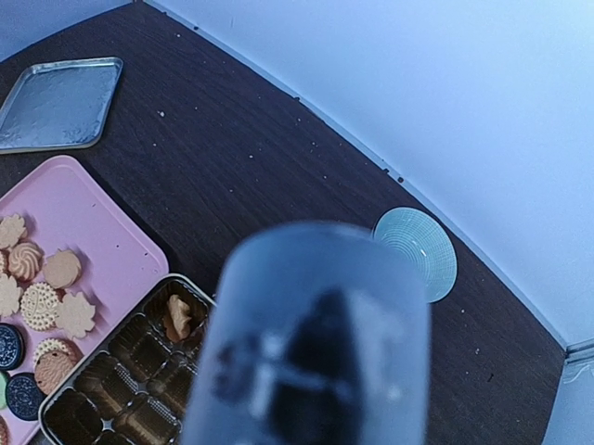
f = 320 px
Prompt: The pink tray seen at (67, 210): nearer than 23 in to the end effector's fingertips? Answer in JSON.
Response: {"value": true}

